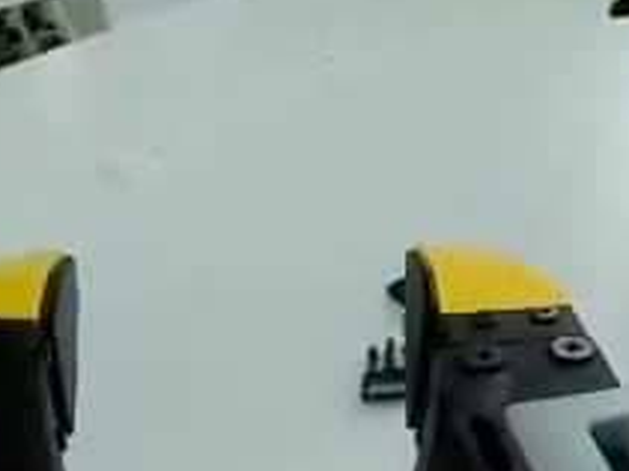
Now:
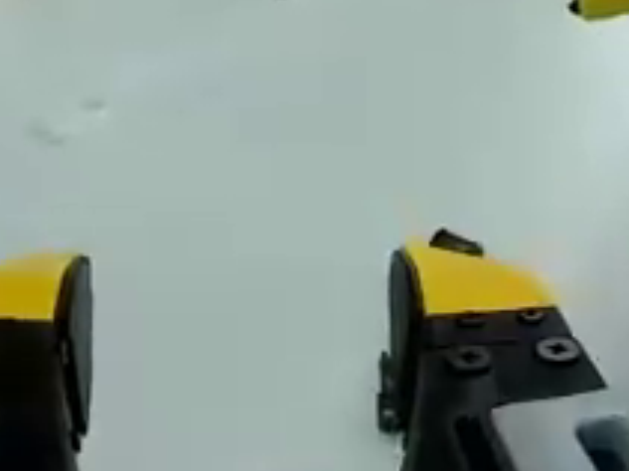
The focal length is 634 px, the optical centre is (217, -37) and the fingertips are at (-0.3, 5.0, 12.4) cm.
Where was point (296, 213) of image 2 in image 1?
[329, 241]
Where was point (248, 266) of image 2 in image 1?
[284, 281]
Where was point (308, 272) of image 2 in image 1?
[337, 299]
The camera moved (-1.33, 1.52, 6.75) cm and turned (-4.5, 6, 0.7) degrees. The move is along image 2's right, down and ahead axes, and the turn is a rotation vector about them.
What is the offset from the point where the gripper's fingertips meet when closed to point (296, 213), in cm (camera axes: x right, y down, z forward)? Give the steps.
Match in image 1: (329, 241)
Lens distortion: too large to triangulate
Depth ≈ 25.8 cm
Right of the camera ≈ 3.4 cm
Down from the camera ≈ 10.8 cm
From the fingertips = (right, down, depth) − fingertips = (3.4, 10.8, 25.8) − (-0.3, 5.0, 12.4) = (3.7, 5.8, 13.4) cm
Between the fingers? no
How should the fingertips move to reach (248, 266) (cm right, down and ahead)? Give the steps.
Match in image 1: (284, 281)
Lens distortion: too large to triangulate
Depth ≈ 23.1 cm
Right of the camera ≈ 1.2 cm
Down from the camera ≈ 12.0 cm
From the fingertips = (right, down, depth) − fingertips = (1.2, 12.0, 23.1) − (-0.3, 5.0, 12.4) = (1.5, 7.0, 10.7) cm
Between the fingers? no
